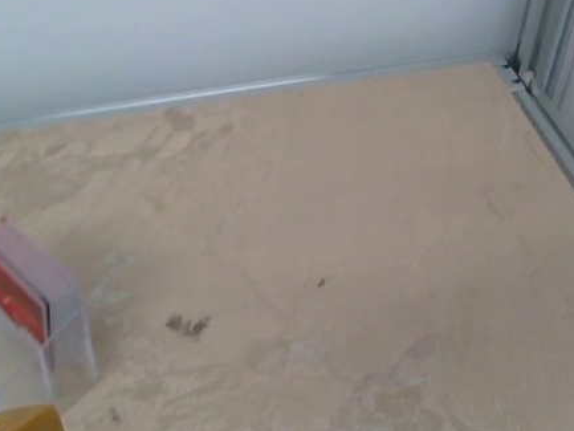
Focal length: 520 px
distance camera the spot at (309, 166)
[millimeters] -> Around 468 mm.
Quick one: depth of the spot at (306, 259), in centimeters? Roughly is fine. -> About 40 cm from the camera.
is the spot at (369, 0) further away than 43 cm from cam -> yes
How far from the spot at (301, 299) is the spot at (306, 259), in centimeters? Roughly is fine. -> Around 4 cm, point to point.
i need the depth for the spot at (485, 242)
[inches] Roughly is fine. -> I'd say 15 in.
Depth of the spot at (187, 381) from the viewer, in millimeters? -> Somewhere near 340 mm.
